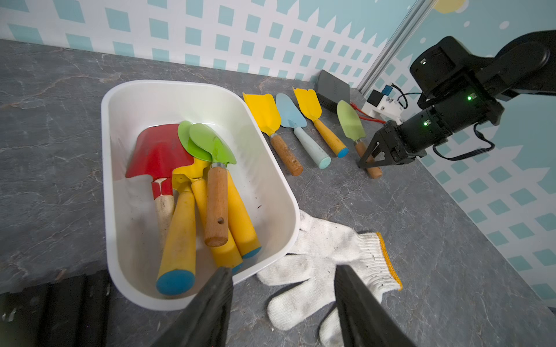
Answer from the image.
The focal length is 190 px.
[request] In this frame, does nudging the white storage box seen at column 193, row 86 right put more distance between it and the gripper? Reply YES or NO.
[reply] NO
[request] Would carrying the pale green shovel to the glove move it farther from the camera or closer to the camera?
[reply] closer
[request] To land on the glove, should the pale green shovel move up or down on screen?
[reply] down
[request] In the picture, would the glove be moved right or left to get to the white storage box seen at column 193, row 86?
[reply] left
[request] Consider the white storage box seen at column 193, row 86. Is the pale green shovel to its right or its left in the image?
[reply] right
[request] For the gripper to avoid the white storage box seen at column 193, row 86, is the correct image-space direction down or up?
[reply] down
[request] Moving 9.3 centimetres along the pointing direction, do the gripper's fingertips overshoot the white storage box seen at column 193, row 86? Reply YES or NO.
[reply] NO
